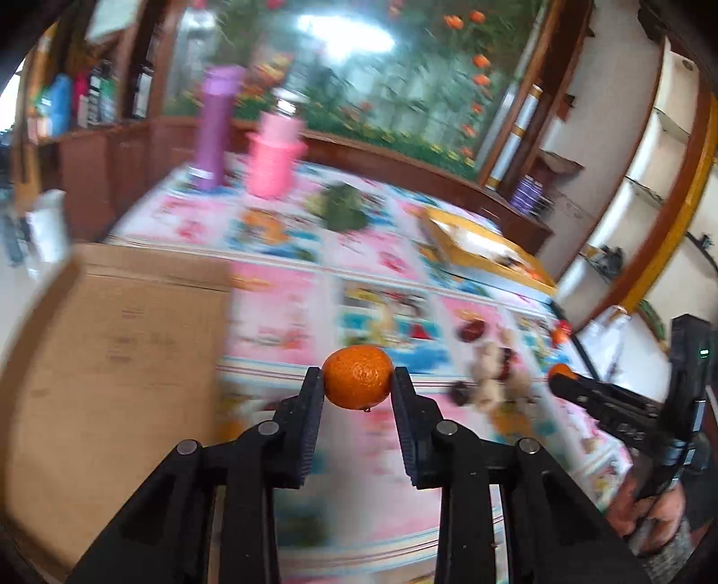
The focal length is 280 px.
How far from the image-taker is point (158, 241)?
11.00 inches

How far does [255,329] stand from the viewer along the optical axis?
0.796 ft

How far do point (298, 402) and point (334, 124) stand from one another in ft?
4.527

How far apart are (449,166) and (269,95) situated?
39.72 inches

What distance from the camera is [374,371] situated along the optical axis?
0.117m

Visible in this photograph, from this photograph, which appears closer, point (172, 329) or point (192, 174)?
point (172, 329)

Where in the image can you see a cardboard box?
[112, 360]

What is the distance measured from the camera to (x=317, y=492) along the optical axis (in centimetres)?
15.7

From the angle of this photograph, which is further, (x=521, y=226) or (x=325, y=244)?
(x=521, y=226)

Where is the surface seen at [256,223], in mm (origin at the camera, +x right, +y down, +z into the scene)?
(-146, -114, 370)

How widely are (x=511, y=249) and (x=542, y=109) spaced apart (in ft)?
4.414

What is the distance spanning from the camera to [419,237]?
1.656 ft

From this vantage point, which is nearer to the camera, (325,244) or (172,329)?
(172,329)

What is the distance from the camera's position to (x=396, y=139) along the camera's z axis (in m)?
1.225

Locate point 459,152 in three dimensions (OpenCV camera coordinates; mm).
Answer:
(567, -830, 1301)

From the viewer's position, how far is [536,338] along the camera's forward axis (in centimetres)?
39.0

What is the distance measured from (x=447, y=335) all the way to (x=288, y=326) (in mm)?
187

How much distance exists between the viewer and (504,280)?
0.444 meters
